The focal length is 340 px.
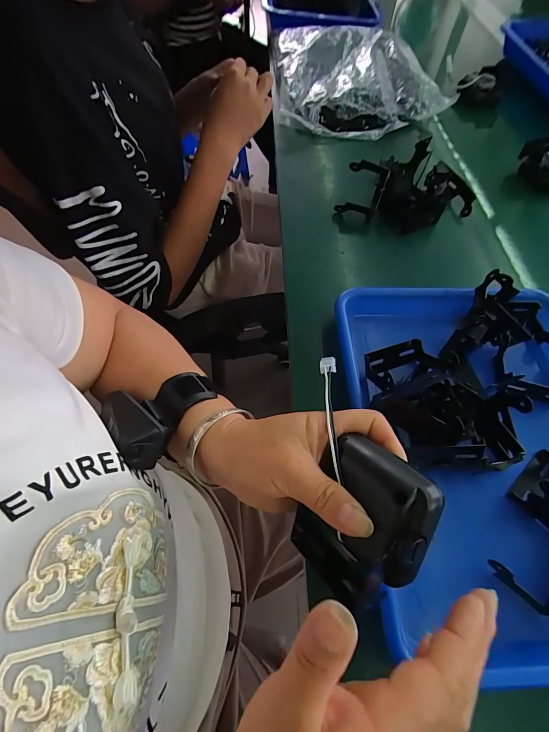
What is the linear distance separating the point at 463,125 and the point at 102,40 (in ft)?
2.127

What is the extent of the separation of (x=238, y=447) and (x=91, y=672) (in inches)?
5.09

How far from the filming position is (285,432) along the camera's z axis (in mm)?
218

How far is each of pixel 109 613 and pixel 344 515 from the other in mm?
138

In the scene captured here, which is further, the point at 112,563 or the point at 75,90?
the point at 75,90

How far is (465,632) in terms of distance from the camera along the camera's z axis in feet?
0.517

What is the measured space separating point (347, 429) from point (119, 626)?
0.552 feet

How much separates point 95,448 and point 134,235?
381 millimetres

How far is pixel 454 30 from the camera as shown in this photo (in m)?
1.631

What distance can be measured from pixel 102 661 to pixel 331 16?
1075 millimetres

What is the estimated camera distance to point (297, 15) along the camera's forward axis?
30.11 inches

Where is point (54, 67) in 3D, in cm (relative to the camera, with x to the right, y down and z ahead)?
(-25.2, -34.3, 39.9)

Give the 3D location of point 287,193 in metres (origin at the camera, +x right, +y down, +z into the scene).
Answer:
(0.021, -0.276, 0.556)

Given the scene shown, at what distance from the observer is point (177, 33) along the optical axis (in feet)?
4.151

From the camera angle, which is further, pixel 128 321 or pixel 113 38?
pixel 113 38

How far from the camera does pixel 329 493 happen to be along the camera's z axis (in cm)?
19.8

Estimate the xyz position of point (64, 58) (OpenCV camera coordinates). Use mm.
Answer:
(-253, -369, 418)

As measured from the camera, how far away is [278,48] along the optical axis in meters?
0.711

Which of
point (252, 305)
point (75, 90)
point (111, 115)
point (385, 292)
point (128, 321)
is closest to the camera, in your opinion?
point (128, 321)

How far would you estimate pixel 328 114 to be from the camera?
592mm

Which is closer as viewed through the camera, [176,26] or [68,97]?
[68,97]

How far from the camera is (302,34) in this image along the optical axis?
2.392 feet

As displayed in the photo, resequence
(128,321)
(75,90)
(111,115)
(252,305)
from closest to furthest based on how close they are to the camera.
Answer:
(128,321) < (75,90) < (111,115) < (252,305)
